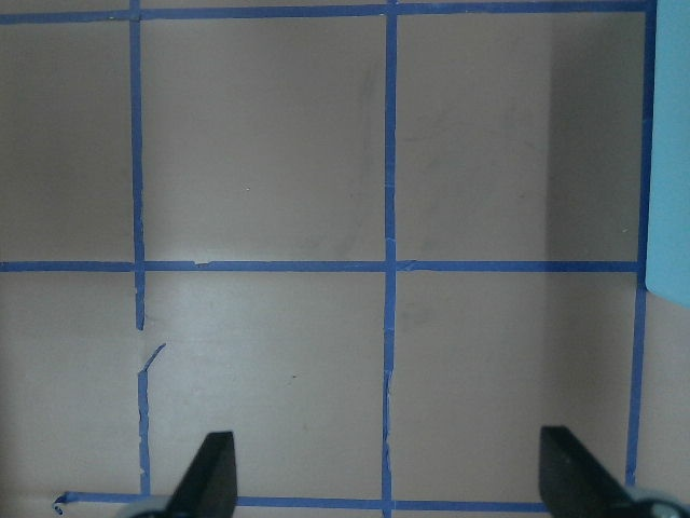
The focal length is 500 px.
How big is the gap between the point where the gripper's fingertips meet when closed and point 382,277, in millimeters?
326

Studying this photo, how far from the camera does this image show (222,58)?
0.471 m

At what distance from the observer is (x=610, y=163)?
1.528 ft

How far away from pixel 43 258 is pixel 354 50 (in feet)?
1.199

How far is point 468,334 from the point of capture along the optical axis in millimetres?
483

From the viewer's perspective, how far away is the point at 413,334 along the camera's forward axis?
0.486m

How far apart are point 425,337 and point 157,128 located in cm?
32.7

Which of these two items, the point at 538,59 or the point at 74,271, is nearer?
the point at 538,59

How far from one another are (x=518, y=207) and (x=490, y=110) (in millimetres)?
95

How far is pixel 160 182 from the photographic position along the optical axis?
1.584ft

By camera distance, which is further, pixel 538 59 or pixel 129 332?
pixel 129 332

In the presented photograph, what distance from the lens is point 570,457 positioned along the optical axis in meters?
0.126

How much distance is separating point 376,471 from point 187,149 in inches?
14.45

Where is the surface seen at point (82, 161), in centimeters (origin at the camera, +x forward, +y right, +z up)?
(48.4, -26.2, 9.2)

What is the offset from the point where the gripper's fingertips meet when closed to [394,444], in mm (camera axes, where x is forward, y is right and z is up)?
(336, 32, -127)

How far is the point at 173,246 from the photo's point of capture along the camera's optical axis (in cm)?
48.7

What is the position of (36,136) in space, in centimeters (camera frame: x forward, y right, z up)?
(48.4, -30.7, 11.6)

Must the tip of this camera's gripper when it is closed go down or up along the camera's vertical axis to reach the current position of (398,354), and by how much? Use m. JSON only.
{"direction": "down", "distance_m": 0.037}

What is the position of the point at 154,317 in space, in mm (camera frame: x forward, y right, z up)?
(494, -195, -62)

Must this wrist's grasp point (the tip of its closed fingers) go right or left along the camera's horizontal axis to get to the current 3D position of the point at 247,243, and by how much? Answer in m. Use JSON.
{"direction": "left", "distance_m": 0.112}

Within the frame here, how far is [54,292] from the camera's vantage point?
0.496 metres

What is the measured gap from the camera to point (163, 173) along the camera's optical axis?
1.581 ft

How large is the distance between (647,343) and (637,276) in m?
0.066

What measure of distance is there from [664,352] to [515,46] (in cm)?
32.3
